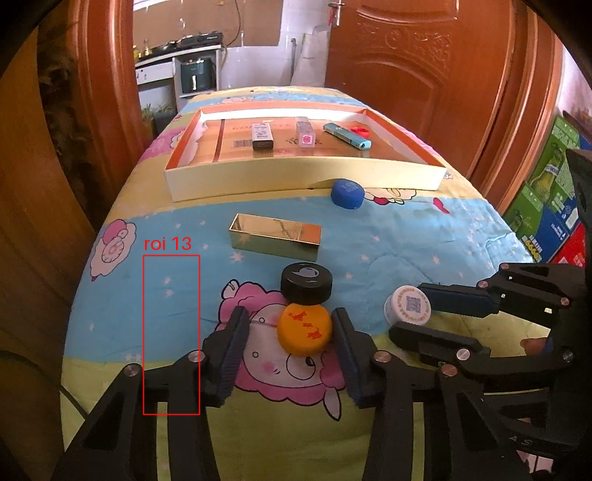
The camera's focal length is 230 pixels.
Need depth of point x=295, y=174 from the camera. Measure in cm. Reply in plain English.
The camera is separated from point x=295, y=174 by 19.3 centimeters.
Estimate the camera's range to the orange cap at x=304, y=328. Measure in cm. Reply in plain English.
Along the camera's viewing axis, the orange cap at x=304, y=328 is 11.3 centimeters out.
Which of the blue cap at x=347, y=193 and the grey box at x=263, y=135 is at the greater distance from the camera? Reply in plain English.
Measured from the camera, the farther of the blue cap at x=347, y=193 and the grey box at x=263, y=135 is the grey box.
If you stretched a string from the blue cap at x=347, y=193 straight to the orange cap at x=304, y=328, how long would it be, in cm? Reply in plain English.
distance from the blue cap at x=347, y=193 to the orange cap at x=304, y=328 is roughly 12.5 centimeters
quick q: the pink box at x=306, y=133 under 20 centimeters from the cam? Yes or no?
No
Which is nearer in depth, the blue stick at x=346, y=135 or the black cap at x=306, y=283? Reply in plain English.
Of the blue stick at x=346, y=135 and the black cap at x=306, y=283, nearest the camera position is the black cap.
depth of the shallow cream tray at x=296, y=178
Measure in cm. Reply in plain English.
In camera coordinates, the shallow cream tray at x=296, y=178 has a depth of 19.6 centimeters.
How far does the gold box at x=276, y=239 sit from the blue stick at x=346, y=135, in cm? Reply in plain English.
The distance from the blue stick at x=346, y=135 to the gold box at x=276, y=239 is 22.5 centimeters.
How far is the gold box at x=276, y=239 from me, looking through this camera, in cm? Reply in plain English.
The gold box at x=276, y=239 sits 14.5 centimeters from the camera.
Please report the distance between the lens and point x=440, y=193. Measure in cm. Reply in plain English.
Point x=440, y=193 sits 23.5 centimeters from the camera.
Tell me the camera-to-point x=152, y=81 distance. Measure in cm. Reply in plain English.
The estimated depth of point x=152, y=81 from the camera is 111.6 centimeters.
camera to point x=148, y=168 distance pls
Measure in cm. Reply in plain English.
Relative to the camera, point x=148, y=168 sits at a depth of 22.9 centimeters.
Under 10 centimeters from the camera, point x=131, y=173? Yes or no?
No
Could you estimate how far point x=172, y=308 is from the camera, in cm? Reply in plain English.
Along the camera's viewing axis, point x=172, y=308 is 12.3 centimeters out.
